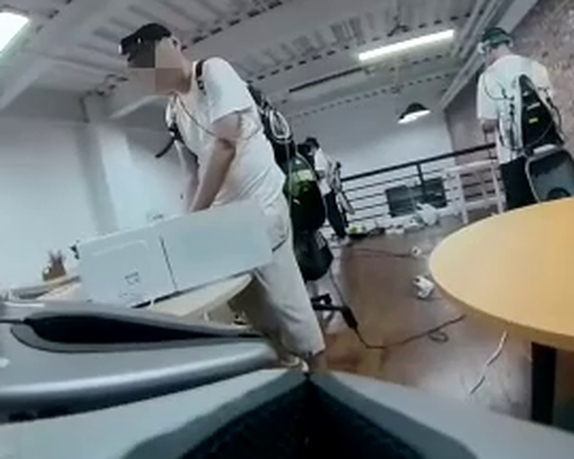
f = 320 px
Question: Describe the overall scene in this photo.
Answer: The photo is a tilted view of an indoor workspace with a wooden floor, white walls and a ceiling with strip lights. Several people in light tops are standing around, and at least two of them wear backpacks with cables. There are tables, a dark railing, and cords and other items scattered on the floor.

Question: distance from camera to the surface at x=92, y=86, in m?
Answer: About 3.86 m.

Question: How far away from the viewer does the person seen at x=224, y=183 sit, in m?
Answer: About 1.26 m.

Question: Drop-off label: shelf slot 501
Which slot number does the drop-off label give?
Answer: The drop-off label gives slot 501.

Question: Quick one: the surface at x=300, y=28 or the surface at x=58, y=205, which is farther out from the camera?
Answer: The surface at x=58, y=205.

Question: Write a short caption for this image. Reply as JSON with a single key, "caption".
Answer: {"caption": "People wearing backpacks in an indoor workspace with cables on the floor"}

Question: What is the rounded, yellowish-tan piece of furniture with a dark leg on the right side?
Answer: A table

